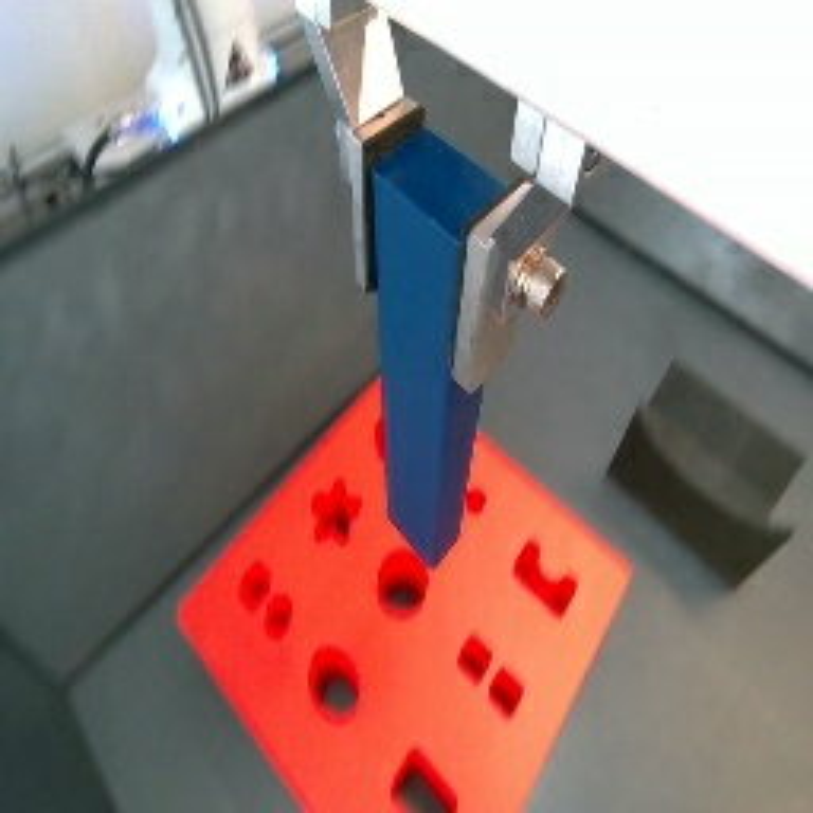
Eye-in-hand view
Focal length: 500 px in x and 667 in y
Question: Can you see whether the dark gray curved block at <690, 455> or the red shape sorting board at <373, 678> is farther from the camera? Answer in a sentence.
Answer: From the camera's viewpoint, the farther of the dark gray curved block at <690, 455> and the red shape sorting board at <373, 678> is the dark gray curved block.

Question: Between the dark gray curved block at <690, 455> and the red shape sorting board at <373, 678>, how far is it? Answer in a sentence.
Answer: The direct distance between the red shape sorting board at <373, 678> and the dark gray curved block at <690, 455> works out to 326 millimetres.

